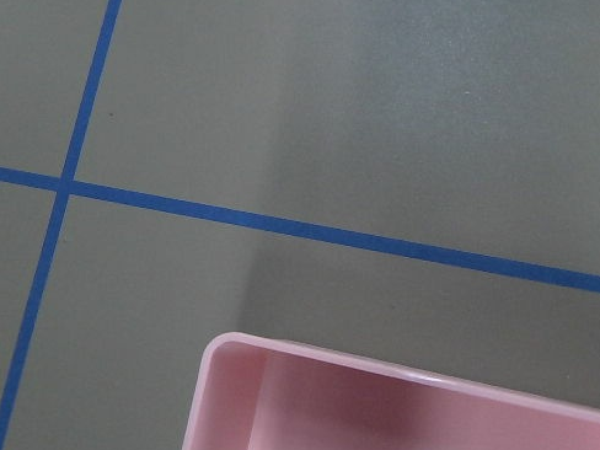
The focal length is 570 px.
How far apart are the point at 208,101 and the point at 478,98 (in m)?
0.188

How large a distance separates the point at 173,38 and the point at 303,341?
0.237 meters

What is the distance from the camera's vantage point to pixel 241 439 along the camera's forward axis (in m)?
0.351

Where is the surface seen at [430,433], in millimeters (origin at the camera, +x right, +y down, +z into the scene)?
(81, 129, 354)

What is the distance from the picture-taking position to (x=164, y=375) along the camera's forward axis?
0.387 metres

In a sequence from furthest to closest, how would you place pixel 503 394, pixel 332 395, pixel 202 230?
pixel 202 230
pixel 332 395
pixel 503 394

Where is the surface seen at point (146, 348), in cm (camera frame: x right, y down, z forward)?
(-10.4, 8.4, 39.1)

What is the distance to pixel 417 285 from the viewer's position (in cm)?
36.9

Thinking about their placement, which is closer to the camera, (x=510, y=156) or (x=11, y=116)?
(x=510, y=156)

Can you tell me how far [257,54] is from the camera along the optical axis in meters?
0.405

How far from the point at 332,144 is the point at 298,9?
0.341ft

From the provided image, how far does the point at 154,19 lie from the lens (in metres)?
0.420

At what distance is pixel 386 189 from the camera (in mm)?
379

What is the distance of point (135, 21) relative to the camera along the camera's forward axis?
0.422 metres

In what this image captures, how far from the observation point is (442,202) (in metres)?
0.373

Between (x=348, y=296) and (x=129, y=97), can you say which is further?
(x=129, y=97)

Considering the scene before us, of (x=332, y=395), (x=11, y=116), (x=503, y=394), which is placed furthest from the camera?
(x=11, y=116)

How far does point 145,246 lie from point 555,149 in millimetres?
284

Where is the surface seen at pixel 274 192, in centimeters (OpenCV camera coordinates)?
(-1.7, -2.2, 39.1)

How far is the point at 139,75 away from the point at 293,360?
0.232 metres

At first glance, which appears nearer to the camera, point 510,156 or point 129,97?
point 510,156

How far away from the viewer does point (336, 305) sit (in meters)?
0.375

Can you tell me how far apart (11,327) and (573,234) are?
15.24 inches
